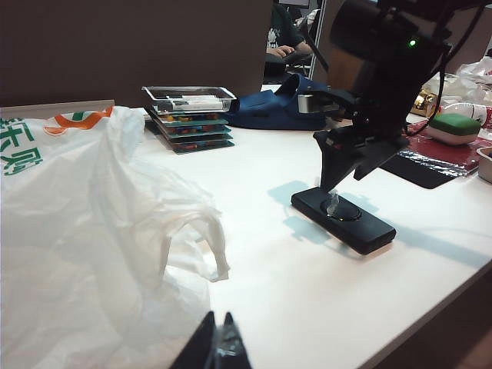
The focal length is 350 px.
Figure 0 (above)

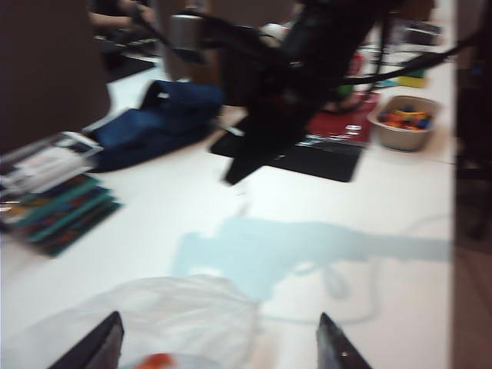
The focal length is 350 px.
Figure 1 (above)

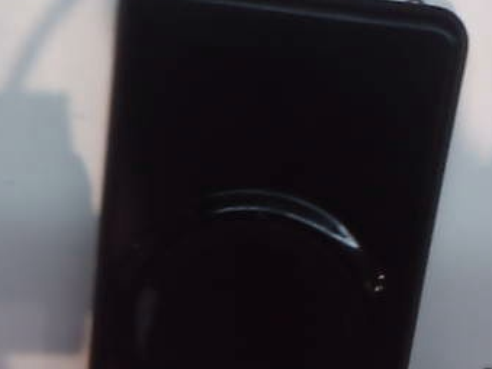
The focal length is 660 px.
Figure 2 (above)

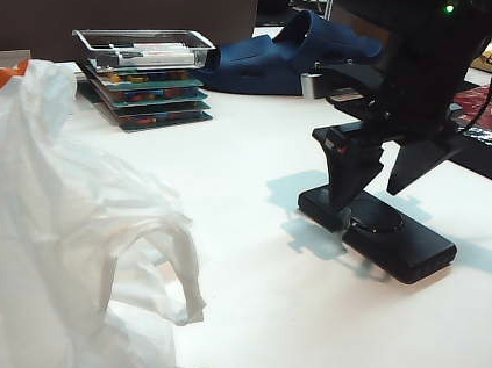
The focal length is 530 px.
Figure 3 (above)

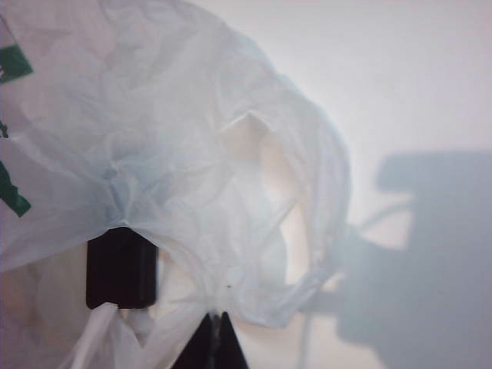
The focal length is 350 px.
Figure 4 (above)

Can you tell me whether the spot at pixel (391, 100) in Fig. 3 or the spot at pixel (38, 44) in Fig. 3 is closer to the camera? spot at pixel (391, 100) in Fig. 3
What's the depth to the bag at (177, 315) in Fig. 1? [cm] 39.0
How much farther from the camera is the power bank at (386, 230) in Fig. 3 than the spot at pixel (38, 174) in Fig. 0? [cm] 24.0
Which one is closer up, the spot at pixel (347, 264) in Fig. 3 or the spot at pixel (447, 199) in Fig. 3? spot at pixel (347, 264) in Fig. 3
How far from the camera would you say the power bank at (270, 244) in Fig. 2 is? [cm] 13.7
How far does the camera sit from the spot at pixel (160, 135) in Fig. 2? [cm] 13.5
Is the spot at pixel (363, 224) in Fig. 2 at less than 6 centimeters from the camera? no
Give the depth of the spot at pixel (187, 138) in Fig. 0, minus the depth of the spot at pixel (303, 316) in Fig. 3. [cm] 28.5
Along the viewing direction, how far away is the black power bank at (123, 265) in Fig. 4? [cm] 30.4
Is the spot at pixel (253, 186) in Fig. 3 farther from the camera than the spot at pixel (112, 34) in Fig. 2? yes
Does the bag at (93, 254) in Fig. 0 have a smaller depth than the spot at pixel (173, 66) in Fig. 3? yes
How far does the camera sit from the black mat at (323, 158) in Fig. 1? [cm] 65.5
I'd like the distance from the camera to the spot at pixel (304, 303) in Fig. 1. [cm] 39.8
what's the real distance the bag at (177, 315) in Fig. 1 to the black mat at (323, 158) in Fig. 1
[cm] 39.5
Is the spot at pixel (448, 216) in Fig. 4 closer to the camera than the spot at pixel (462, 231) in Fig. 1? yes
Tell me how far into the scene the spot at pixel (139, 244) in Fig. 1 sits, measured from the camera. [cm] 48.3
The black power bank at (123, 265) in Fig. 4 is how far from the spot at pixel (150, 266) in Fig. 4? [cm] 2.3
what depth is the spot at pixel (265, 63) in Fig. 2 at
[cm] 12.8
